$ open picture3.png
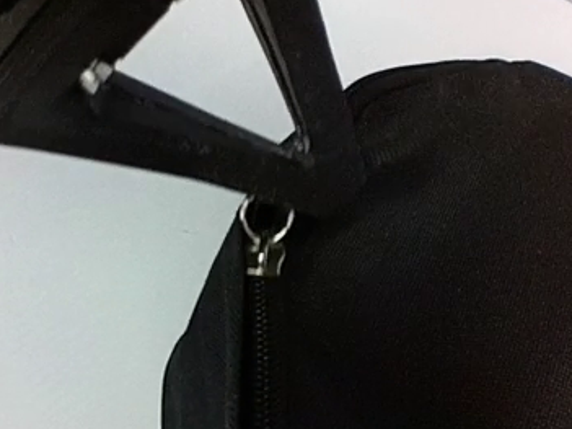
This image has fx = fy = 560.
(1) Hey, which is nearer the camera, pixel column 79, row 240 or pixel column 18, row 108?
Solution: Pixel column 18, row 108.
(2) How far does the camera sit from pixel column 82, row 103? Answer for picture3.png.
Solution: 9.1 centimetres.
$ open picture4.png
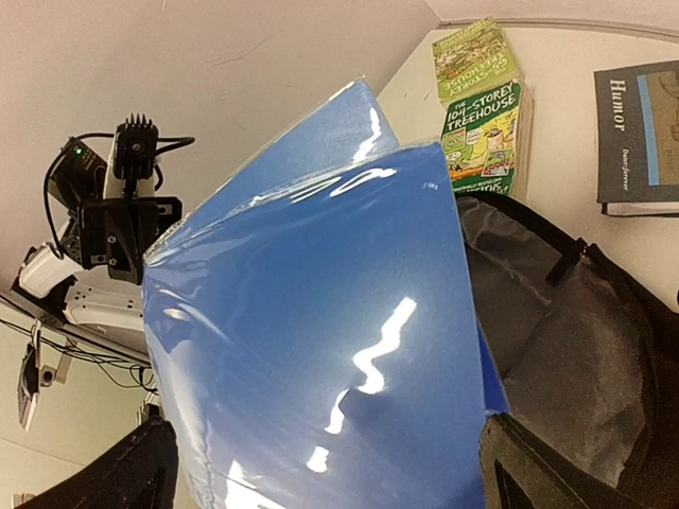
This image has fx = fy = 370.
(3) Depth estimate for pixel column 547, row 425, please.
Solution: 20.0 centimetres.
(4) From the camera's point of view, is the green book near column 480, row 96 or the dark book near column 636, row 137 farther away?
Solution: The green book.
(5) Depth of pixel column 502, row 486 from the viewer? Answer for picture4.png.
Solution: 7.8 centimetres.
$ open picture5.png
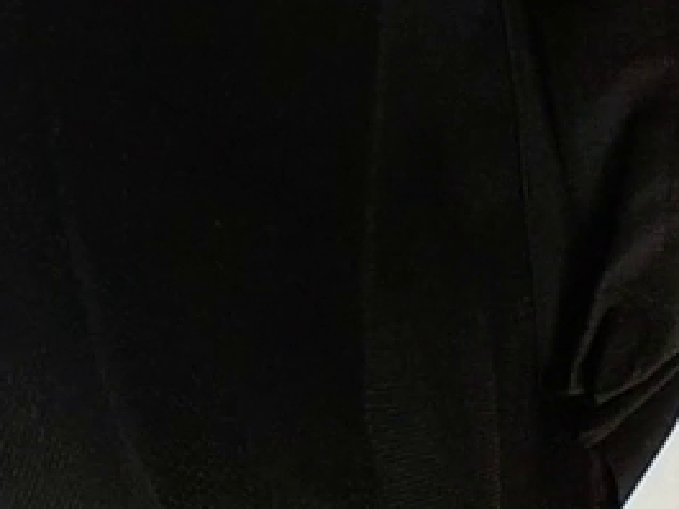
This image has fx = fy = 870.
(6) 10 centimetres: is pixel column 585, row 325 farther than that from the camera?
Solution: Yes.
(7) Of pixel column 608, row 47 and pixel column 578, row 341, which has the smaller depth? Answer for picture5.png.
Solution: Pixel column 608, row 47.
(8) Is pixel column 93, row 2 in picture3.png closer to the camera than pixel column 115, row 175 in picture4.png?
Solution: Yes.
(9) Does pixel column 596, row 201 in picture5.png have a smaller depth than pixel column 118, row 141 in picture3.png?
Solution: No.
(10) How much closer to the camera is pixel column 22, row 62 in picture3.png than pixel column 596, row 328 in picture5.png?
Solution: 19.1 centimetres.
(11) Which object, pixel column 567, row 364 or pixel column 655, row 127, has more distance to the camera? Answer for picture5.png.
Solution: Pixel column 567, row 364.
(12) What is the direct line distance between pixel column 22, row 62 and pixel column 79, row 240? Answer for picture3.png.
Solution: 24.7 centimetres.
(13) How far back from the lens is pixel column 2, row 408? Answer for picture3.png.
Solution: 24.6 centimetres.
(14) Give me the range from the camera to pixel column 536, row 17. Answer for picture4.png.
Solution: 47.3 centimetres.
